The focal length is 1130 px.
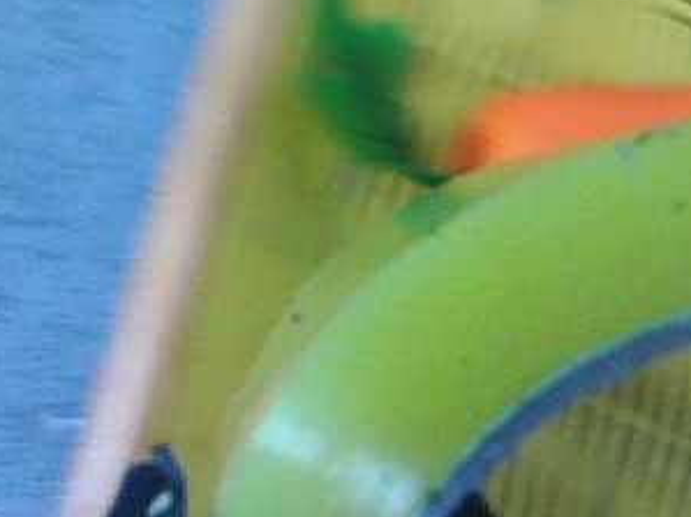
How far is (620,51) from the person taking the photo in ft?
0.957

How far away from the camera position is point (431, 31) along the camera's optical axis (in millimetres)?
282

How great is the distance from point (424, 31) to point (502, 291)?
199mm

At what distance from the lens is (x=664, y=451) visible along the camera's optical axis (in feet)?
0.930

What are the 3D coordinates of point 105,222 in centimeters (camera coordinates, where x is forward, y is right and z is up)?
(27.3, -5.9, 0.9)

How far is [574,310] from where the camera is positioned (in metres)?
0.092

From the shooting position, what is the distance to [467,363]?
0.298ft

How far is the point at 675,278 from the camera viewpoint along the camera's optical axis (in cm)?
9.3

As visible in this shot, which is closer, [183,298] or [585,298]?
[585,298]

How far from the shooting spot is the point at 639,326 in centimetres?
9.3

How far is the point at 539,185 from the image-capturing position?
9.2cm

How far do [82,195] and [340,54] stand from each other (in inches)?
3.05

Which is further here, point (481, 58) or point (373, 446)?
point (481, 58)

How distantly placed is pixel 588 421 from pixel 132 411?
4.89 inches

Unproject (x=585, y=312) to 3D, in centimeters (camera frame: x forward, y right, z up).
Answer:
(9.2, 1.9, -0.4)

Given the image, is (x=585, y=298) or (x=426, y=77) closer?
(x=585, y=298)

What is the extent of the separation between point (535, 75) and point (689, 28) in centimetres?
4.3

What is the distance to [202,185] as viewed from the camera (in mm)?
212

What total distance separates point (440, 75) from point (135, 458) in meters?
0.128

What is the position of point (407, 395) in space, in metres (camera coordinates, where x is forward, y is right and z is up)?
(0.091, 0.005, -0.011)

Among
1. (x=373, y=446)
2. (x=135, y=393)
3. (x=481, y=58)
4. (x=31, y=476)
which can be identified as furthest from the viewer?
(x=481, y=58)

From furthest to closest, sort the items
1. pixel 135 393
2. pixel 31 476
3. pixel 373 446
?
pixel 31 476 > pixel 135 393 > pixel 373 446
